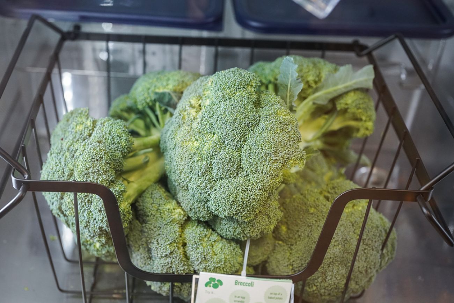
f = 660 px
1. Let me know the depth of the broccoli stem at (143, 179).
66cm.
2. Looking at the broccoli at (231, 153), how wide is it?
15cm.
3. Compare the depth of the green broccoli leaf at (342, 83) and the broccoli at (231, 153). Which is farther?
The green broccoli leaf.
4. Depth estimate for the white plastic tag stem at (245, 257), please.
63cm.
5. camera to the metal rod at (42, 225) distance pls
63cm.
